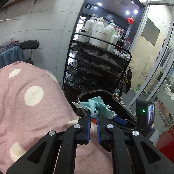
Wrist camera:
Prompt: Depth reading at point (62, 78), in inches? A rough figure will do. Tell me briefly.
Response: From where the picture was taken, point (62, 78) is about 55 inches away.

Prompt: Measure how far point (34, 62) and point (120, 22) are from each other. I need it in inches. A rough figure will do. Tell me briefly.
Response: In the real scene, point (34, 62) and point (120, 22) are separated by 180 inches, point to point.

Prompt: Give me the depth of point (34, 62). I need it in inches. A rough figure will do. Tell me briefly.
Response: The distance from the camera to point (34, 62) is 43 inches.

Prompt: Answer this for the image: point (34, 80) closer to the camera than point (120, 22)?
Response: Yes

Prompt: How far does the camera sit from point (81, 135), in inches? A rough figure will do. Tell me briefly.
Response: Point (81, 135) lies at roughly 3 inches from the camera.

